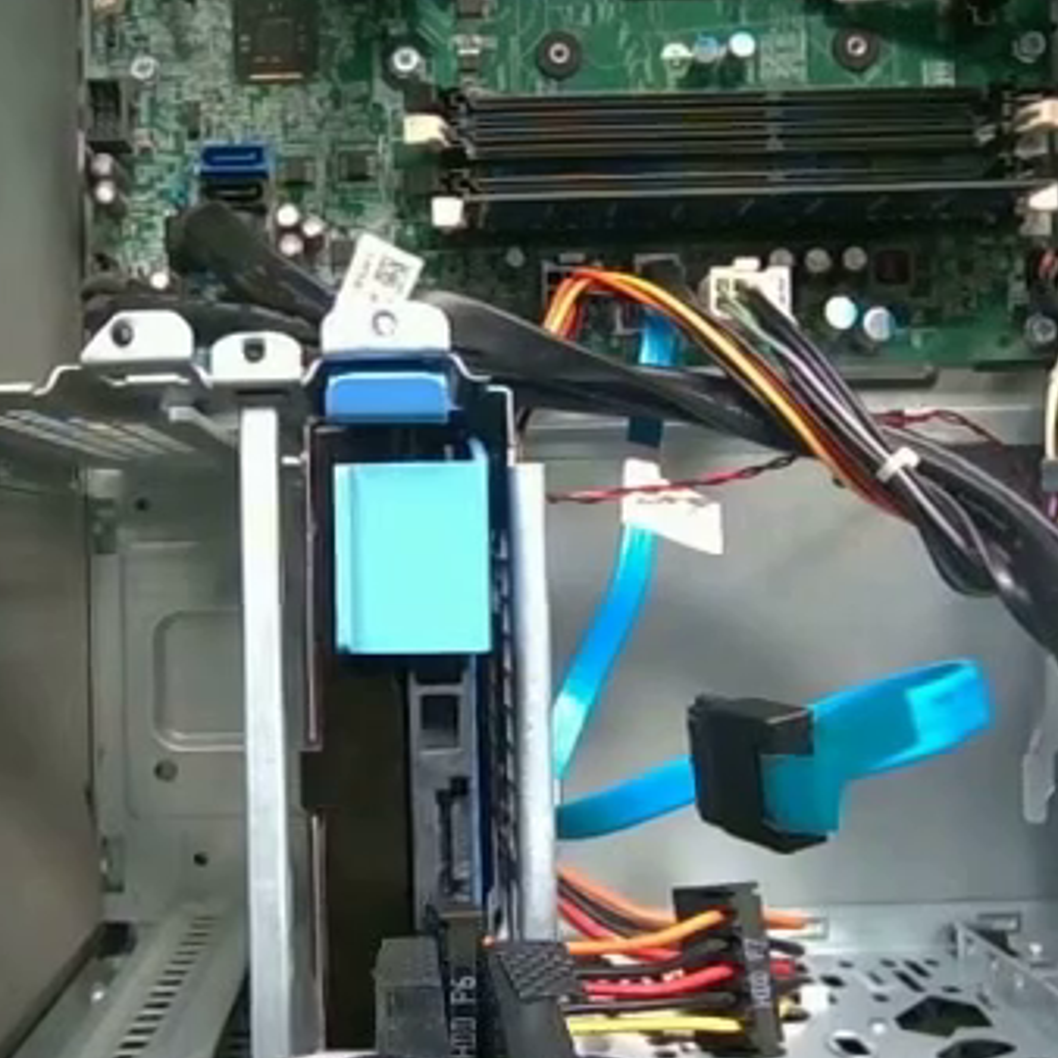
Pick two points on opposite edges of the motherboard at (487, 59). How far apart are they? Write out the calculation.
Real span ~ 24.3 cm
Edges: (89, 59), (1053, 59)
Span in the image = 1053 - 89 = 964 px
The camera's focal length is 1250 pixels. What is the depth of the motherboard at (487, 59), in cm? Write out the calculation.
Depth = focal length * real span / span in the image = 1250 * 24.3 / 964 = 31.5 cm
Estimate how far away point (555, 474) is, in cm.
26.5
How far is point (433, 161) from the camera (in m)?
0.307
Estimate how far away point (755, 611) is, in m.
0.327
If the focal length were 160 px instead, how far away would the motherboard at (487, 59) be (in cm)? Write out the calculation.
Depth = focal length * real span / span in the image = 160 * 24.3 / 964 = 4.0 cm
